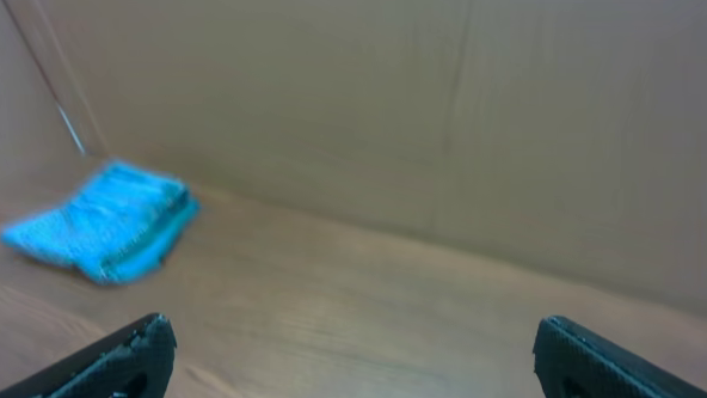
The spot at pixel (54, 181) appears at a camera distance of 89.4 cm.
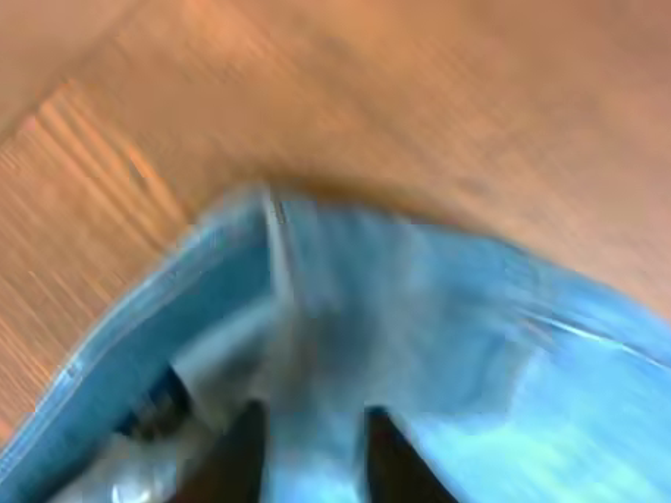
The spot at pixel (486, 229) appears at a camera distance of 26.8 cm.
